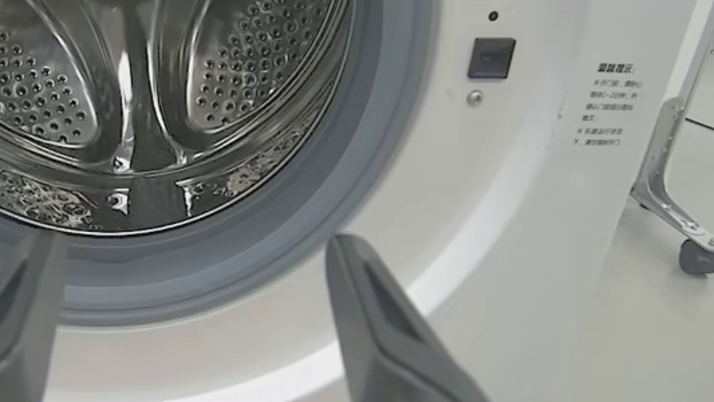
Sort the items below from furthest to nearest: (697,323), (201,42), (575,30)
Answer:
(697,323) → (201,42) → (575,30)

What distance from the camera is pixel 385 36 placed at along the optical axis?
30.5 cm

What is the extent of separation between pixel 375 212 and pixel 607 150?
0.114 metres

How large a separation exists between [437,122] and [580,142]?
0.069m

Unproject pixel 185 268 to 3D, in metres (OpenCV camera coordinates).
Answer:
(-0.093, 0.038, 0.349)

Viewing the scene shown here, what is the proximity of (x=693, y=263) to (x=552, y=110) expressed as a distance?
0.963 m

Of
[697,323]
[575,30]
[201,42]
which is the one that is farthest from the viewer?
[697,323]

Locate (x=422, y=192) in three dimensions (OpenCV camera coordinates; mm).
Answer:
(32, -4, 355)

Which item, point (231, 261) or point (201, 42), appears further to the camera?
point (201, 42)

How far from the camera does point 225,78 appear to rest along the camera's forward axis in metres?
0.696

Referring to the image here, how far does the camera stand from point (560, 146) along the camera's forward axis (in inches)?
13.51

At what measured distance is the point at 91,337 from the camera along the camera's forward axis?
0.354 m

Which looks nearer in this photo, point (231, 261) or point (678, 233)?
point (231, 261)

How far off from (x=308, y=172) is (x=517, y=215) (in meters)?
0.107

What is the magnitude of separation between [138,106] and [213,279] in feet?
1.264

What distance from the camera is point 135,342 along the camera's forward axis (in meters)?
0.362

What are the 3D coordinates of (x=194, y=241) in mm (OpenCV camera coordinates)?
(-90, 23, 358)

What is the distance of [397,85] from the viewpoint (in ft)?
1.034

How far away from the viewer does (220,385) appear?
0.385 meters

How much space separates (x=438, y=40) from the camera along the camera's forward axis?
12.34 inches

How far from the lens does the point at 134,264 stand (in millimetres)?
349

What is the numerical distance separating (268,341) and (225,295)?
0.132 feet
